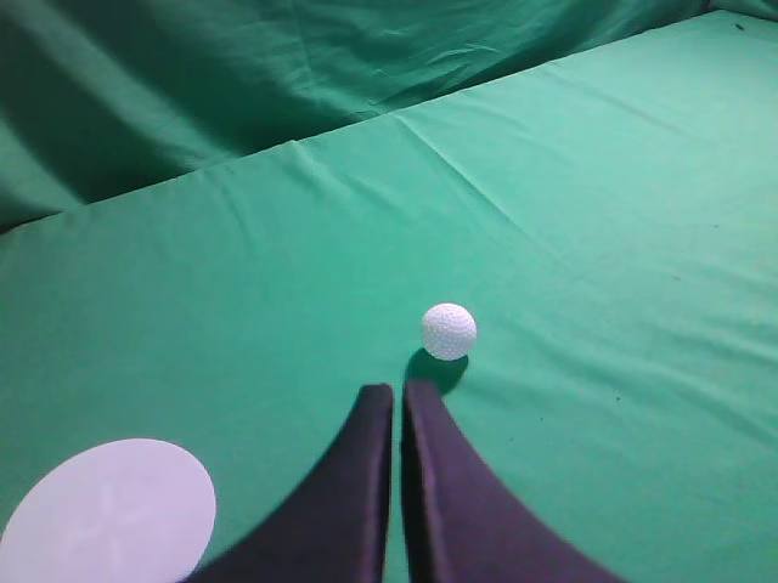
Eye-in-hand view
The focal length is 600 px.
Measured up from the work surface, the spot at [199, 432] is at 0 mm.
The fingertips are 229 mm off the work surface.
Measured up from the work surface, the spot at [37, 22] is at 181 mm.
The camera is 330 mm above the work surface.
